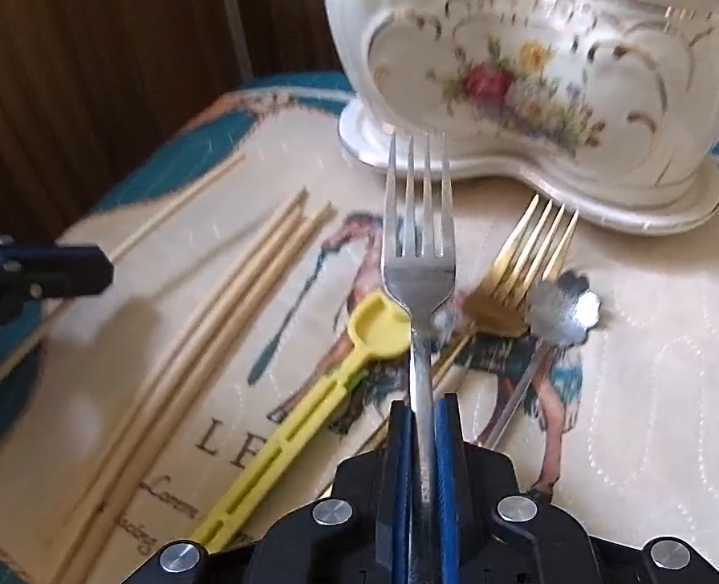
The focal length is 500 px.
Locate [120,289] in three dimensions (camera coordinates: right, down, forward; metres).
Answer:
(-0.113, -0.001, 0.214)

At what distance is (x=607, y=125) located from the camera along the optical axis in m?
0.144

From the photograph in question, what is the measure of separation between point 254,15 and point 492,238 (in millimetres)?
523

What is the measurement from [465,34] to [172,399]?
0.550 feet

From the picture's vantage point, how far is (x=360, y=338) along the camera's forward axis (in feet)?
0.560

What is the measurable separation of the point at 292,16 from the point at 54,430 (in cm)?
53.5

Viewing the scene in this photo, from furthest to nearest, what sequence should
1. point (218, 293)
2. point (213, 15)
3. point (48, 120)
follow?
1. point (213, 15)
2. point (48, 120)
3. point (218, 293)

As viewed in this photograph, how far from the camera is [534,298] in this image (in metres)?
0.172

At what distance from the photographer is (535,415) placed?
14.5 cm

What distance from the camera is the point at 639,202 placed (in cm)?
16.7

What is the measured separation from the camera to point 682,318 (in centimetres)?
15.5

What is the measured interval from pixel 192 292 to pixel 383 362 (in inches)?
3.65

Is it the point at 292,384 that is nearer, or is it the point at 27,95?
the point at 292,384

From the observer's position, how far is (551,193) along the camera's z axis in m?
0.183

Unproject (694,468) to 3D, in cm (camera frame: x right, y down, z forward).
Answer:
(10.0, 5.5, 11.8)

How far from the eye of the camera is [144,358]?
0.608 ft

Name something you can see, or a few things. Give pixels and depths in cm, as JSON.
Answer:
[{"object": "silver fork", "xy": [420, 245], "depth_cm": 15.3}, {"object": "white ceramic two-part holder", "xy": [506, 28], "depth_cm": 14.8}, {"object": "gold fork", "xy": [526, 269], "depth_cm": 18.2}, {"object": "flower-shaped silver spoon", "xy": [566, 309], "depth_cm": 16.5}]

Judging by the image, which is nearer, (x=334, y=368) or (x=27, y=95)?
(x=334, y=368)
